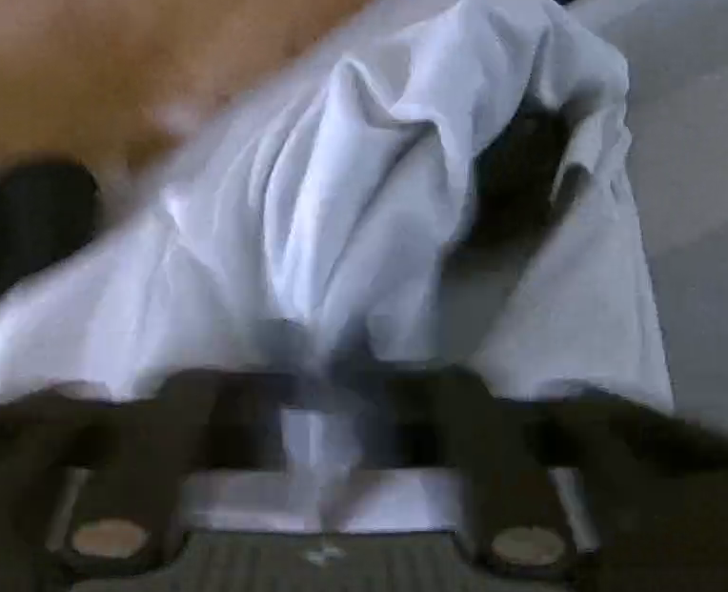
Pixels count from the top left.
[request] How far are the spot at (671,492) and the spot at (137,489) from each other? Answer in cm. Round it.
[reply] 5 cm
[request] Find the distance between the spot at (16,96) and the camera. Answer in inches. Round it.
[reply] 26 in
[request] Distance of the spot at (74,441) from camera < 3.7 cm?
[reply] nope
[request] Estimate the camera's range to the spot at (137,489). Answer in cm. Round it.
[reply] 7 cm
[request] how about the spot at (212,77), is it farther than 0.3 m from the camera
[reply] yep
